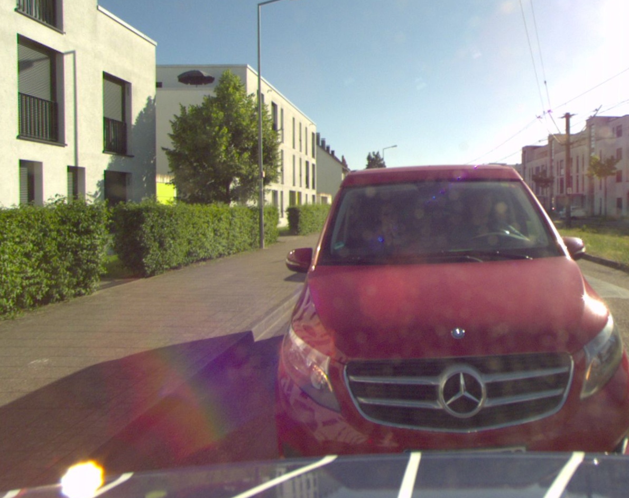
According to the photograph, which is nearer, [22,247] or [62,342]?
[62,342]

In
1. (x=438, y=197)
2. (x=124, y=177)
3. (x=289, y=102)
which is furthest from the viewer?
(x=289, y=102)

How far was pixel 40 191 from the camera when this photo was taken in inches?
518

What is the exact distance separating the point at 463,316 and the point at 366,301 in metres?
0.57

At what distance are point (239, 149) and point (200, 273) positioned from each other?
699cm

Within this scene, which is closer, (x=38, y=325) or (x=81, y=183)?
(x=38, y=325)

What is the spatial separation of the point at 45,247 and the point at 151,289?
2384 millimetres

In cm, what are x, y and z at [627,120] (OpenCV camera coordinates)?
(3779, -1528, 5042)

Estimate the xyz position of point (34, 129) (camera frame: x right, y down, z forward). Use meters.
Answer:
(-6.41, -2.92, 13.08)

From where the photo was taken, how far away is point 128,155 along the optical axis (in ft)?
54.7

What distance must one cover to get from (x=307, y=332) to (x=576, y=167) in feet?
237

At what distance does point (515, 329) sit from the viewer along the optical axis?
7.37 feet

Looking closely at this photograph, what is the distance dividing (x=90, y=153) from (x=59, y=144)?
1.03 metres

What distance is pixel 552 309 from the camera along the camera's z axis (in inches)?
95.3

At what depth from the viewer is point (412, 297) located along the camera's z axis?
8.69 feet

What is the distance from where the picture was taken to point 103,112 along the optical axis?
614 inches

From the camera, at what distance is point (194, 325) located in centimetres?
708

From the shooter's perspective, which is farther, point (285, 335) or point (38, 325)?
point (38, 325)

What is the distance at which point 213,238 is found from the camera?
45.7 ft

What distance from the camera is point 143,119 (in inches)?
678

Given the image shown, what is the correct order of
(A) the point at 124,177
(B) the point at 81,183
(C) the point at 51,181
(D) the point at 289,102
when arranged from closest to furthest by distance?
(C) the point at 51,181 → (B) the point at 81,183 → (A) the point at 124,177 → (D) the point at 289,102

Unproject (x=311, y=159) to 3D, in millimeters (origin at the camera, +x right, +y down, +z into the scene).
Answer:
(233, -7899, 42677)

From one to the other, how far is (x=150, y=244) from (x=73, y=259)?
2.43m
